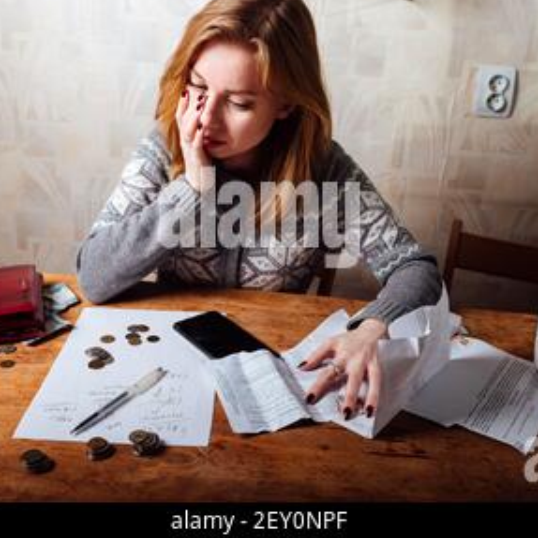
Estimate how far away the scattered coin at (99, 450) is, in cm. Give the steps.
Opposite edges: (87, 448), (115, 448)
Real size ≈ 3.3 cm
Size in the image = 115 - 87 = 28 px
Focal length ≈ 680 px
Depth = focal length × real size / size in the image = 680 × 3.3 / 28 = 80.1 cm
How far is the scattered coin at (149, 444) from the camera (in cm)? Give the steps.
Opposite edges: (130, 443), (165, 443)
Real size ≈ 4.2 cm
Size in the image = 165 - 130 = 35 px
Depth = focal length × real size / size in the image = 680 × 4.2 / 35 = 81.6 cm
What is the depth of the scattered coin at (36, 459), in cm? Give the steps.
Opposite edges: (21, 461), (54, 461)
Real size ≈ 3.8 cm
Size in the image = 54 - 21 = 33 px
Depth = focal length × real size / size in the image = 680 × 3.8 / 33 = 78.3 cm
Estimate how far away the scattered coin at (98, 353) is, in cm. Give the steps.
Opposite edges: (85, 351), (110, 353)
Real size ≈ 3.8 cm
Size in the image = √((110 - 85)² + (353 - 351)²) = 25 px
Depth = focal length × real size / size in the image = 680 × 3.8 / 25 = 103.4 cm
